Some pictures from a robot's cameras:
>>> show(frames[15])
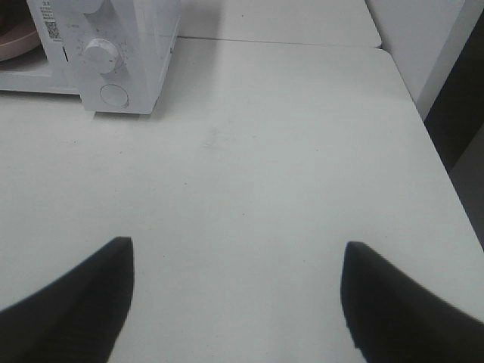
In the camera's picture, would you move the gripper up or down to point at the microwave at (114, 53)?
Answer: up
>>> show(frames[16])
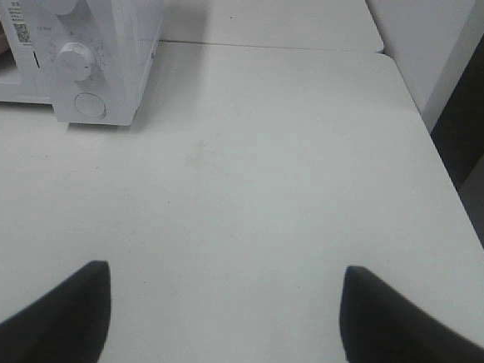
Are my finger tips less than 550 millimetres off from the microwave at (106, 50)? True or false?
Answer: true
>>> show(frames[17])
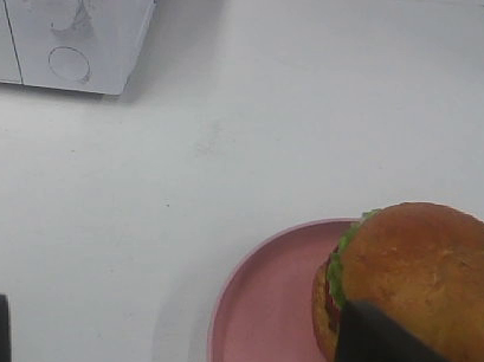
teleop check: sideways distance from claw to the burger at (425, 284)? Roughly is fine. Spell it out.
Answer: right one hundred twenty-one millimetres
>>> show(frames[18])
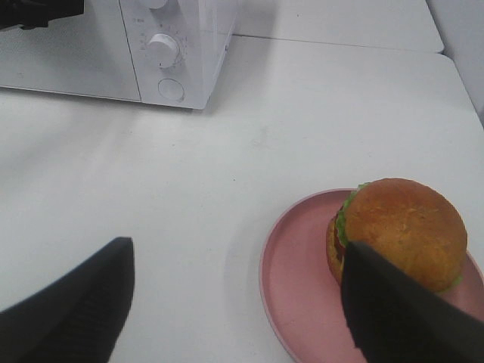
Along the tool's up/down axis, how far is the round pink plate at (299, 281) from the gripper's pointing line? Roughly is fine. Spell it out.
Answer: down one hundred sixty-four millimetres
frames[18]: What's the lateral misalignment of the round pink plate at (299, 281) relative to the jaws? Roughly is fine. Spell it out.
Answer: right sixty millimetres
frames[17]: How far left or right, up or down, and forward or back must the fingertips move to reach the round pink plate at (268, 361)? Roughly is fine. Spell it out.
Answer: right sixty millimetres, down one hundred sixty-four millimetres, forward two hundred five millimetres
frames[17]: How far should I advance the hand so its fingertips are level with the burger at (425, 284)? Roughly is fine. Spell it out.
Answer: one hundred forty-six millimetres
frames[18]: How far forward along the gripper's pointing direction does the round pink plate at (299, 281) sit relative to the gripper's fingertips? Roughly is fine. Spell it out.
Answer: two hundred five millimetres
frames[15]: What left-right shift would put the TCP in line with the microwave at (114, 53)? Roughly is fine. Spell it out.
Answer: left one hundred forty-two millimetres
